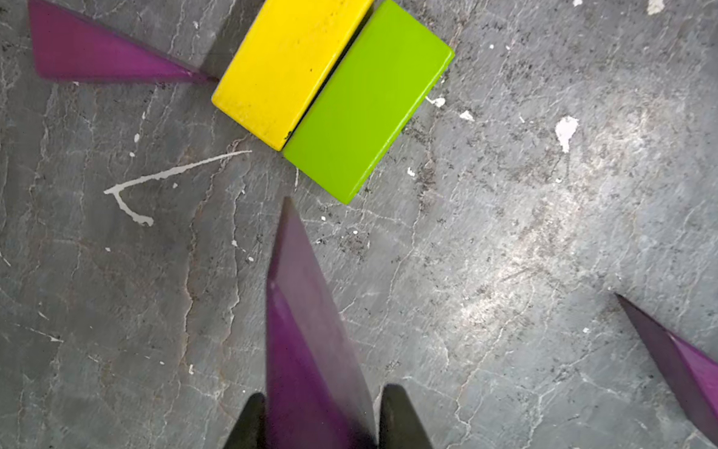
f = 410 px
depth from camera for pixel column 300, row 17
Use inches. roughly 5.0 in
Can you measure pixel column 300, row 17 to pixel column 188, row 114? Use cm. roughly 6.7 cm
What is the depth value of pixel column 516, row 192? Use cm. roughly 16.8 cm
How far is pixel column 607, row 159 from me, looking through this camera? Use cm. roughly 16.5 cm
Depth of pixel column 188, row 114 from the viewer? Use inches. roughly 6.4 in
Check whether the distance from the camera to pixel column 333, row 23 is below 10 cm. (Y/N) N
